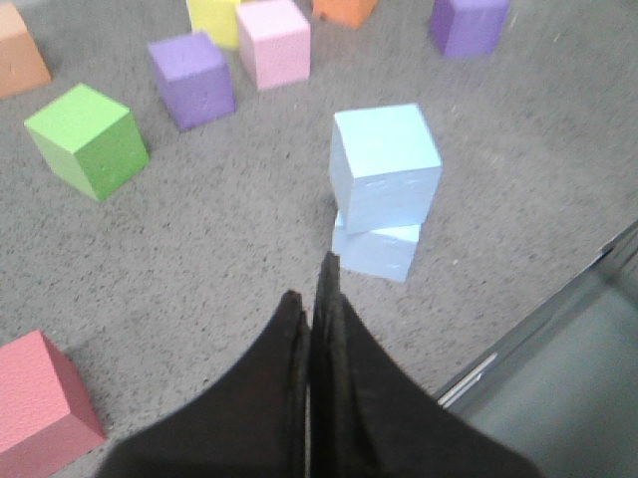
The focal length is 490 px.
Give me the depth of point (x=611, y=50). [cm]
58.5 cm

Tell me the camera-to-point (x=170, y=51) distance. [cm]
46.3 cm

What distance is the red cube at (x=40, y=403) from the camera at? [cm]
26.8 cm

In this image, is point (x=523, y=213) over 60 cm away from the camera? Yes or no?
No

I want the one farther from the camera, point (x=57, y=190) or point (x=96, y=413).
Point (x=57, y=190)

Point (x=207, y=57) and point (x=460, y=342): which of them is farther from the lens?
Point (x=207, y=57)

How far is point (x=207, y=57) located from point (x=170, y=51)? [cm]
3.6 cm

